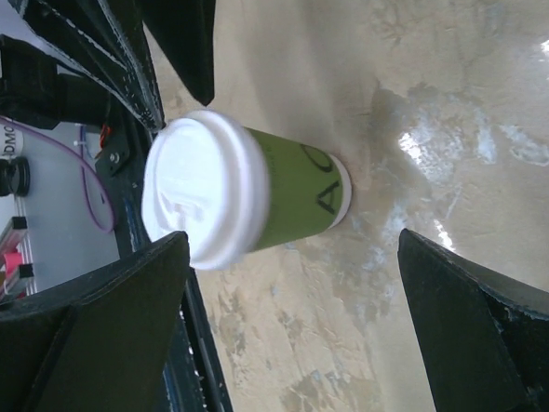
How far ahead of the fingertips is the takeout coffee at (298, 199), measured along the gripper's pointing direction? 5.1 cm
